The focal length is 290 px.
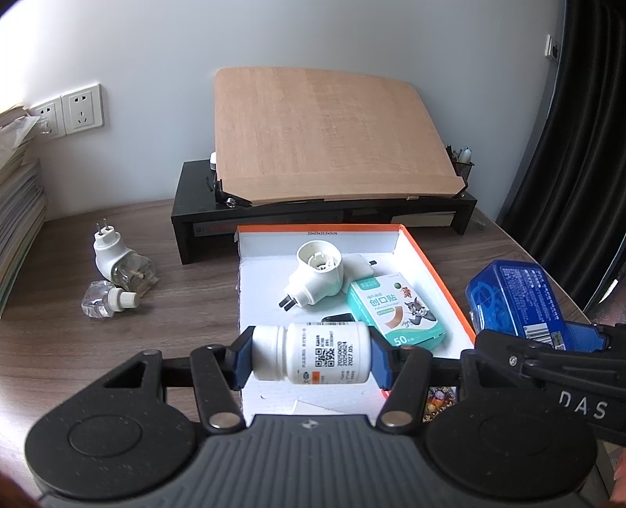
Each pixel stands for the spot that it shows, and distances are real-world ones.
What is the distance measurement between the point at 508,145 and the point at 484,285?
80.4cm

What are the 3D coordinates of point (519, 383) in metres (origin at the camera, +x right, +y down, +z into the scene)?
(0.063, 0.036, 0.067)

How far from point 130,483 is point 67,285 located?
42.3 cm

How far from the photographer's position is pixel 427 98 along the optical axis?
0.53 metres

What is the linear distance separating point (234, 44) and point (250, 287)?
16.05 inches

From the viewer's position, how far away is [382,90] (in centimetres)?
46.6

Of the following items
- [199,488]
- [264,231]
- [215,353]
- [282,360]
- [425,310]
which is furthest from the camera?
[264,231]

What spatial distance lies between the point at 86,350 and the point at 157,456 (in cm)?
30.8

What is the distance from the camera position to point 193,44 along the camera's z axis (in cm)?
35.4

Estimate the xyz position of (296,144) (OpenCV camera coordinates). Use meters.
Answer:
(-0.021, -0.173, 0.387)

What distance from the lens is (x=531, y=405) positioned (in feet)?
0.17

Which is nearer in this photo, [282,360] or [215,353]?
[215,353]

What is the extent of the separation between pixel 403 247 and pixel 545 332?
28.1 cm

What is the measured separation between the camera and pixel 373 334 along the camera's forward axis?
0.13 m

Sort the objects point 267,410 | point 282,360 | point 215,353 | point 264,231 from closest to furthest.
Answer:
point 215,353 < point 282,360 < point 267,410 < point 264,231

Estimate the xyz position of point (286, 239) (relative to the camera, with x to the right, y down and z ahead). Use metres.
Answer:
(-0.034, -0.036, 0.385)

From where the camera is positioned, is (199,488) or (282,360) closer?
(199,488)

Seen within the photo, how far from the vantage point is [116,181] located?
461mm

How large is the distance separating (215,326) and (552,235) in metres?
0.92

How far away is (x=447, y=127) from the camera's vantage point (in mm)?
590

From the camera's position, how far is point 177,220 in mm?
328

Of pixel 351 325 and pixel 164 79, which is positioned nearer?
pixel 351 325

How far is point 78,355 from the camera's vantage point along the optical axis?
9.41 inches
